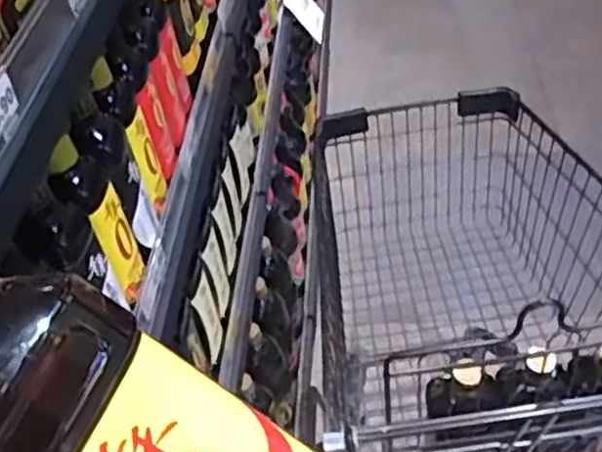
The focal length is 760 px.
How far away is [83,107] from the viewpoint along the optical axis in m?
0.695

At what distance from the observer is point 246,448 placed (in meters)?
0.286

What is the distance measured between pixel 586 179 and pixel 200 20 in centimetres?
56.4

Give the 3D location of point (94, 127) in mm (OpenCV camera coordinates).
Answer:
(-192, -91, 711)

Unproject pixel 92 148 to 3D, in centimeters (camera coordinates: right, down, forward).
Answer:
(-19.0, -7.1, 69.7)

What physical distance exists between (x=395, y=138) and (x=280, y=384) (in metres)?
0.494

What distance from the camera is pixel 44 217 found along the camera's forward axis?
0.611 meters

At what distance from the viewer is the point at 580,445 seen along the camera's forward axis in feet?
2.658

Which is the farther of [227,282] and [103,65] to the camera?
[227,282]

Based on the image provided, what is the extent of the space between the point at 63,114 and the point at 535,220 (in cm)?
80.3

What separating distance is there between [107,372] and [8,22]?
0.360 m

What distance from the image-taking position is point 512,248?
4.300ft

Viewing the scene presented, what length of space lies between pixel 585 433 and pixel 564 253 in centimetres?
34.2

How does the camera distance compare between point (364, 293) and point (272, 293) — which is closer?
point (364, 293)

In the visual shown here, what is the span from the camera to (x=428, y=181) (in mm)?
1270

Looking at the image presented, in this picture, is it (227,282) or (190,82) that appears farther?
(227,282)

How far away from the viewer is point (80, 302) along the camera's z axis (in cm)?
26.0

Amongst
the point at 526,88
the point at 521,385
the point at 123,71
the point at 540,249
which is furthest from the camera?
the point at 526,88

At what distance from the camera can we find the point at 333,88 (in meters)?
2.770

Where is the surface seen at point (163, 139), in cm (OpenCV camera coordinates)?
(-15.7, -9.9, 87.3)

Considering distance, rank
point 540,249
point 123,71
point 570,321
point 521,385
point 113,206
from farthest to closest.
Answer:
point 540,249 → point 570,321 → point 521,385 → point 123,71 → point 113,206

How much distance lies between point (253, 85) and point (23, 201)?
93.1cm

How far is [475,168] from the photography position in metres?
1.266
